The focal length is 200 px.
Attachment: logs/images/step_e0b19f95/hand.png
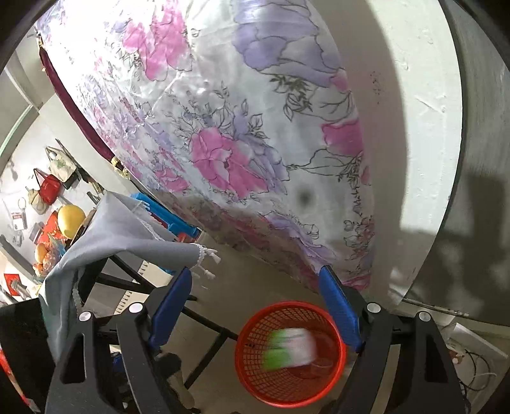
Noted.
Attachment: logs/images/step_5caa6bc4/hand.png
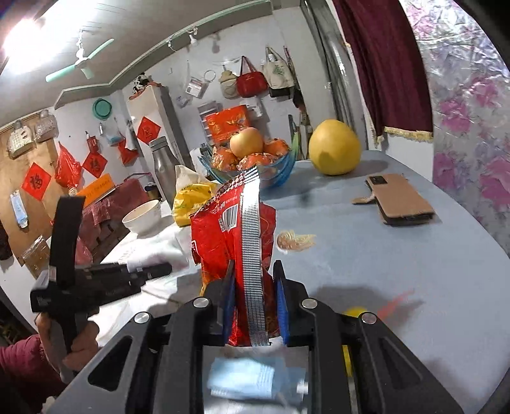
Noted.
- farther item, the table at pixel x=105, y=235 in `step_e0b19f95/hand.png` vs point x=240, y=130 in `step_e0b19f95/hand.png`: table at pixel x=105, y=235 in `step_e0b19f95/hand.png`
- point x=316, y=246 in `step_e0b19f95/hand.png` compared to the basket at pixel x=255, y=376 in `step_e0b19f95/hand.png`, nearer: point x=316, y=246 in `step_e0b19f95/hand.png`
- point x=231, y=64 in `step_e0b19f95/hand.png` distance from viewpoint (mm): 83
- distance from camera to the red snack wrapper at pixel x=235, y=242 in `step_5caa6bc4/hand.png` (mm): 111
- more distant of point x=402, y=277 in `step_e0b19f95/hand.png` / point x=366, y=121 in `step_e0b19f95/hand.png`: point x=402, y=277 in `step_e0b19f95/hand.png`
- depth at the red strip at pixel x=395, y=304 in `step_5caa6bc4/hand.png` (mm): 136
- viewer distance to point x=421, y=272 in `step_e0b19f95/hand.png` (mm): 295
